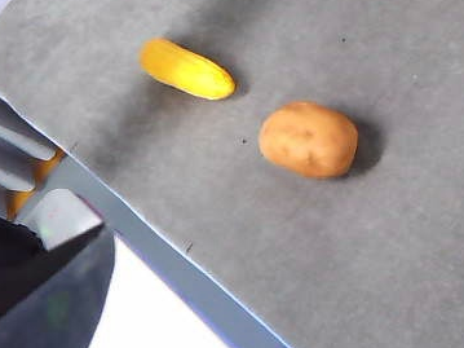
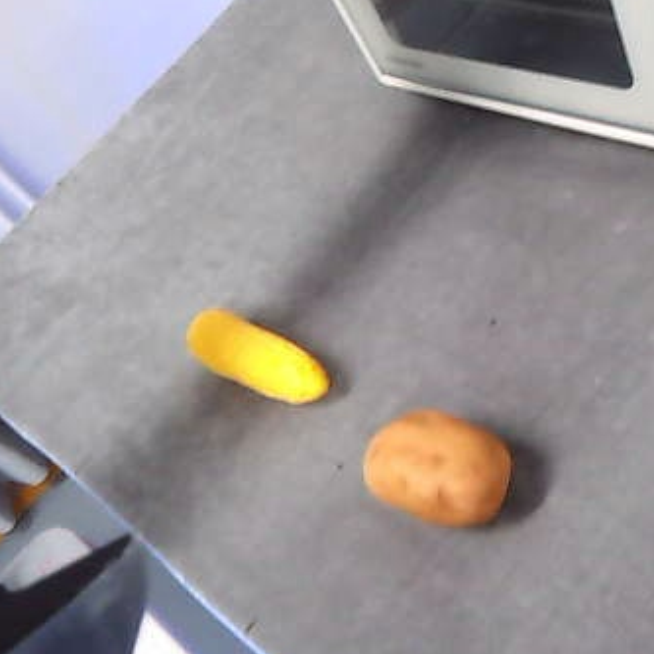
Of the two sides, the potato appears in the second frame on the right.
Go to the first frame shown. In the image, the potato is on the right.
